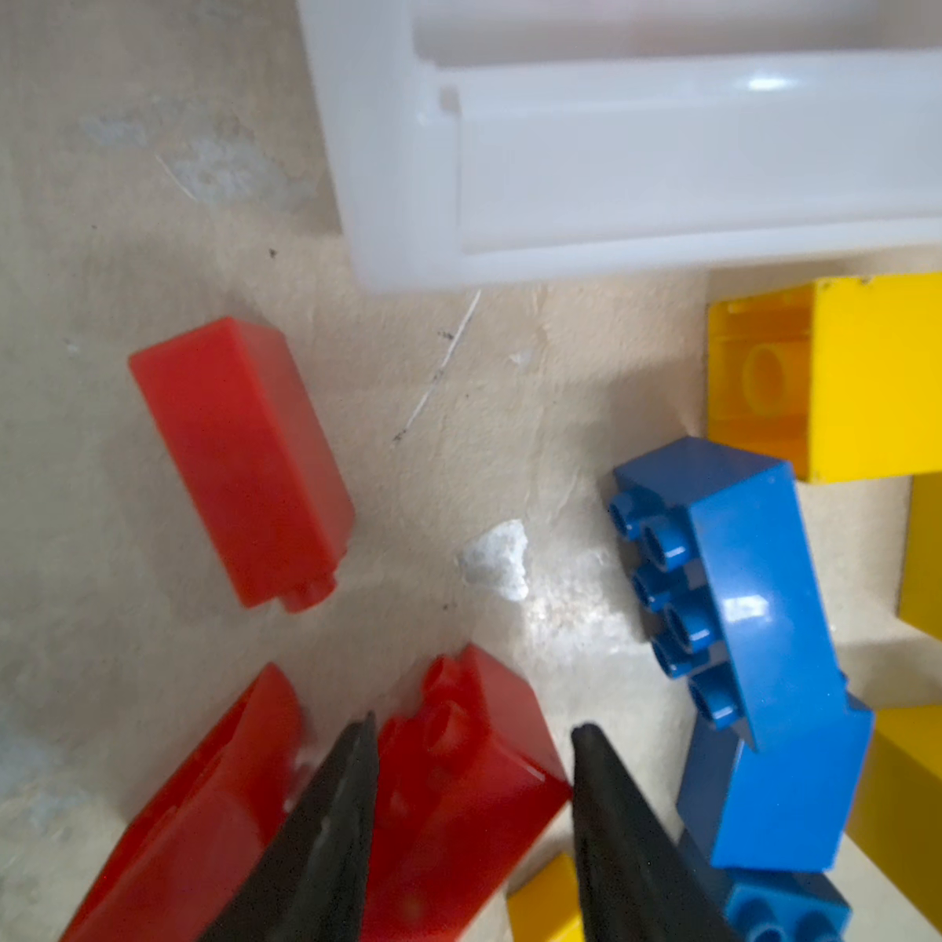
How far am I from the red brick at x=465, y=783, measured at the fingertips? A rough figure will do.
About 1 centimetre.
